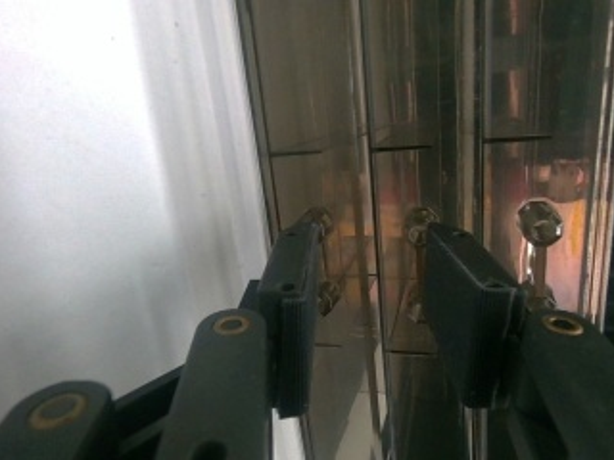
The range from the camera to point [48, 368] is 2.8 inches.
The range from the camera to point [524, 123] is 4.3 inches.
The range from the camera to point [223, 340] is 2.5 inches.
